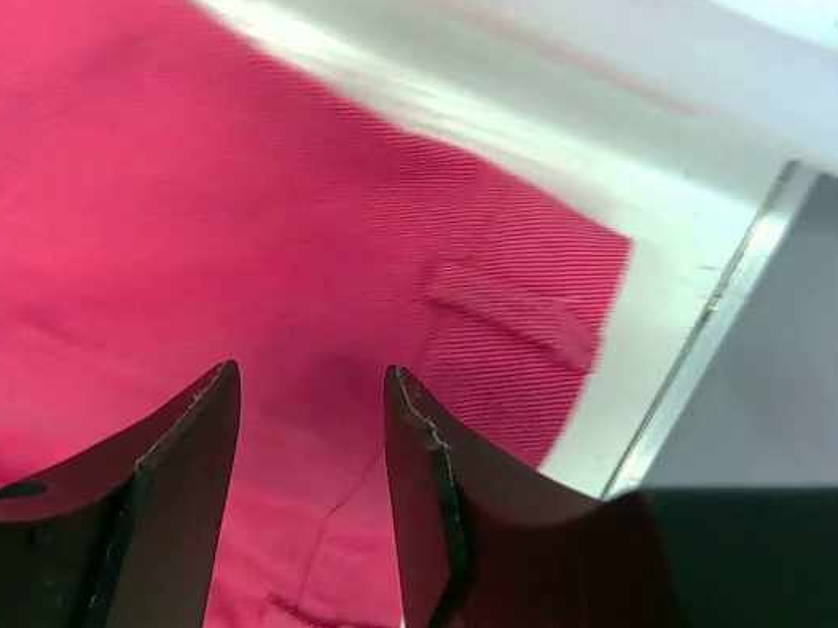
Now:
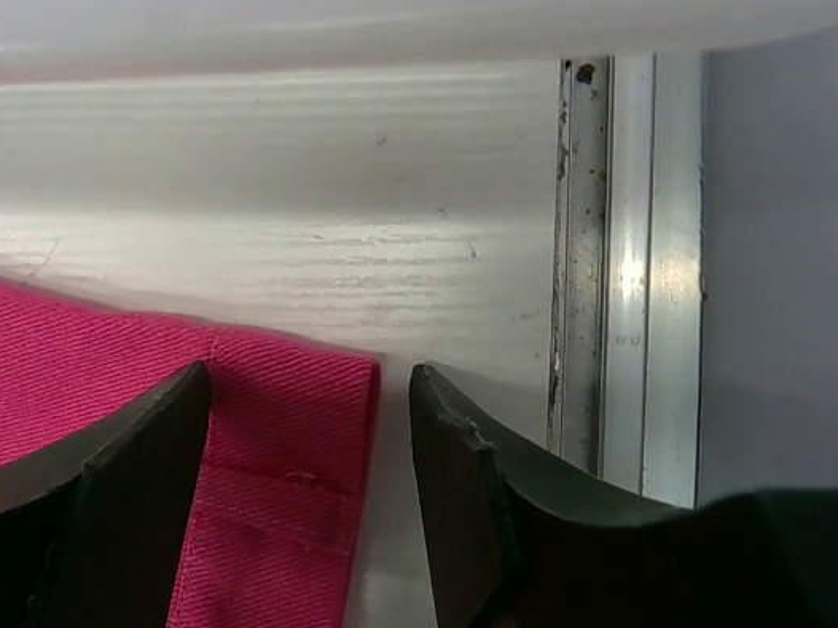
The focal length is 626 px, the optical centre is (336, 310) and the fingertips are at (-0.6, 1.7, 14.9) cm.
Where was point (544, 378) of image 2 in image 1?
[696, 312]
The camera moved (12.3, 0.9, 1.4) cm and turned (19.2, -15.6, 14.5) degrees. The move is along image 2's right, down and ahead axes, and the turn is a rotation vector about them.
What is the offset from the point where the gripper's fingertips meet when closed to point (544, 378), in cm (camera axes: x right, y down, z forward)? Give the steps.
Match in image 1: (696, 312)
Lens distortion: small
With the camera's turn undone = (696, 312) rotated by (-19.2, 15.6, -14.5) degrees = (1008, 410)
Shift in x = 1008 − 544 = 464 px
Pixels from centre = 1008 − 336 = 672 px
Depth = (focal length × move right − pixels from centre × move ahead) ÷ shift = (626 × 12.3 − 672 × 1.4) ÷ 464 = (7699.8 − 940.8) ÷ 464 = 6759 ÷ 464 = 14.6 cm
Right of the camera = (x − centre x) × depth ÷ focal length = (544 − 336) × 14.6 ÷ 626 = 4.9 cm
Down from the camera = (y − centre y) × depth ÷ focal length = (378 − 310) × 14.6 ÷ 626 = 1.6 cm
Offset = (right, down, depth) − fingertips = (4.9, 1.6, 14.6) − (-0.6, 1.7, 14.9) = (5.5, -0.1, -0.3) cm
Between the fingers? no
